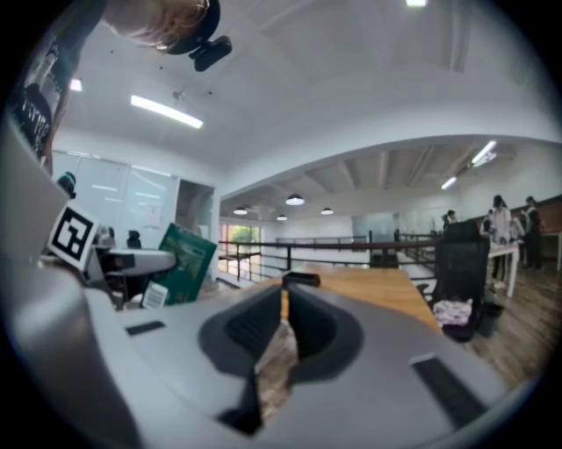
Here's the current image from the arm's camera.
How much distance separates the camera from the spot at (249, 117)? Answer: ~2.62 m
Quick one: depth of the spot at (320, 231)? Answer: ~7.25 m
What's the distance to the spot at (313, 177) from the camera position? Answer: ~5.33 m
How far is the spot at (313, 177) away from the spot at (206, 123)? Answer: ~4.21 m
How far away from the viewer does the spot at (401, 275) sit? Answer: ~0.78 m
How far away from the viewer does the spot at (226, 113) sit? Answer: ~2.33 m
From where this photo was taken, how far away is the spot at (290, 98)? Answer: ~2.22 m
